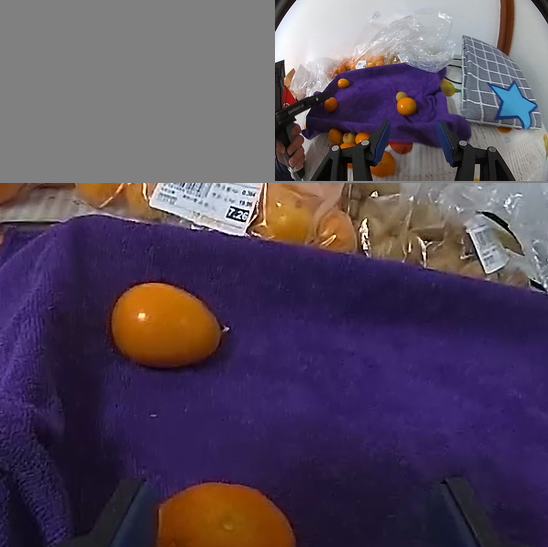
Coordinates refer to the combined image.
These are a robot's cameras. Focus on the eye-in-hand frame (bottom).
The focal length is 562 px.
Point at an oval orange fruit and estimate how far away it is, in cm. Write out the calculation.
Location: (162, 324)
Edge pixels: (110, 316), (220, 337)
Span in the image = sqrt((220 - 110)^2 + (337 - 316)^2) = 112 px
True span ≈ 4.4 cm
Distance from the camera = focal length * true span / span in the image = 562 * 4.4 / 112 = 22.1 cm
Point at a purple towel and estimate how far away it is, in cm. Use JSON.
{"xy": [377, 370], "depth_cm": 25.7}
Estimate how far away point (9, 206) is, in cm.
28.3
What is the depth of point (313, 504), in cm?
18.7
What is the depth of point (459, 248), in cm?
32.4
